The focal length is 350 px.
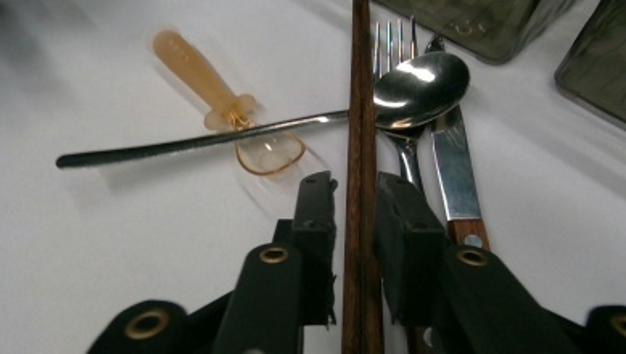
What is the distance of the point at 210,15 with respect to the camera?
226 mm

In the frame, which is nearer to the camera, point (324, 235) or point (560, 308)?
point (324, 235)

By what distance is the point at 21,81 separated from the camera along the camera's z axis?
0.217 metres

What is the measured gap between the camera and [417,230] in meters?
0.069

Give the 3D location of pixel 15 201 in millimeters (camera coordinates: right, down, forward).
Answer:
(-143, 12, 169)

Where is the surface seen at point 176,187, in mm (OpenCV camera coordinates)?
(-63, 5, 161)

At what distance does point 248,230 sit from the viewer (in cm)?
14.5

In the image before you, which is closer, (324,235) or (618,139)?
(324,235)

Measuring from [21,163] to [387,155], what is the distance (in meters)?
0.185

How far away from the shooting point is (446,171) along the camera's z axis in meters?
0.141

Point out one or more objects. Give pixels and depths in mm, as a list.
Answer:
- steel spoon (419, 81): 152 mm
- fork (396, 53): 183 mm
- amber baby spoon (219, 102): 170 mm
- wooden-handled knife (454, 169): 141 mm
- brown wooden chopsticks (359, 126): 154 mm

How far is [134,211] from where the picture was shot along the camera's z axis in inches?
6.21

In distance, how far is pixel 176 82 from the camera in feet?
0.646

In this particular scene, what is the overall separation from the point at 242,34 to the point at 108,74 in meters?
0.083

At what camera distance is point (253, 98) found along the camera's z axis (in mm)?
174

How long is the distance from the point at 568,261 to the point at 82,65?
27.1 centimetres

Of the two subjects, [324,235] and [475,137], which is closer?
[324,235]

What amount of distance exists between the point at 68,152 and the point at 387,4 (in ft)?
0.625
